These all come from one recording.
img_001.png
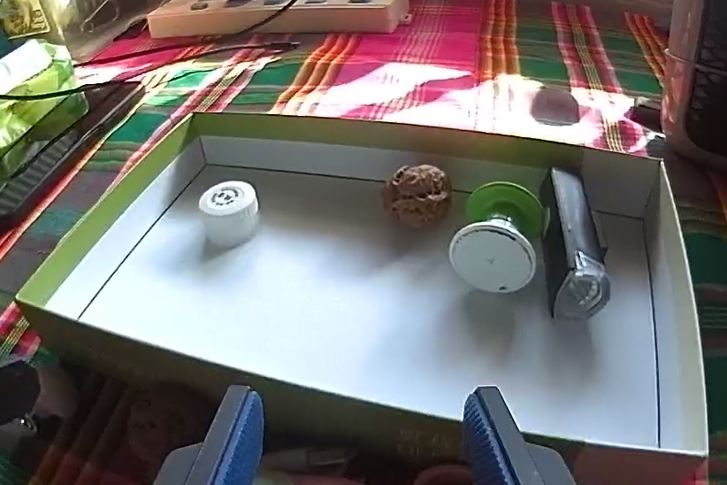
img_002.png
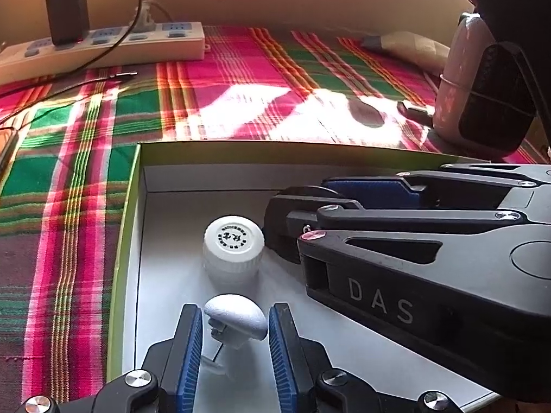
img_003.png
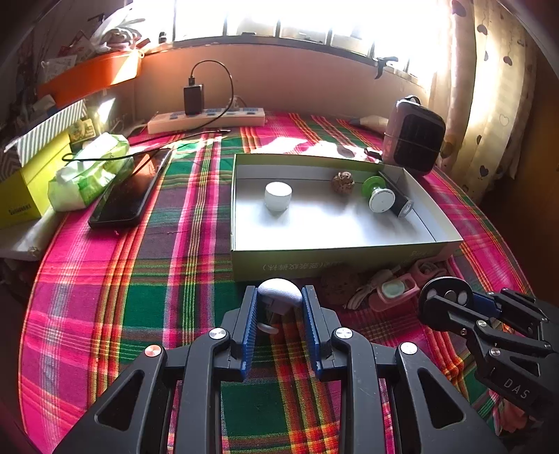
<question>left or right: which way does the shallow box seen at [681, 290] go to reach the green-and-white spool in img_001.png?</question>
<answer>Left.</answer>
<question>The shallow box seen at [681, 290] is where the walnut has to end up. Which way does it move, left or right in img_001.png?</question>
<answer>Right.</answer>
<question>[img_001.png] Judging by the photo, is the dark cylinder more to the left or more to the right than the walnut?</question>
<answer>Right.</answer>
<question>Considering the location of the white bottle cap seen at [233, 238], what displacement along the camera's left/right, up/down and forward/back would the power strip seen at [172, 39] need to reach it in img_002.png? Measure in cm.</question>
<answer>Right 6.2 centimeters; down 19.7 centimeters; back 15.3 centimeters.</answer>
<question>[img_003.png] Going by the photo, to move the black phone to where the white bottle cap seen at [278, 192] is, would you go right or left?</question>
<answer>Right.</answer>
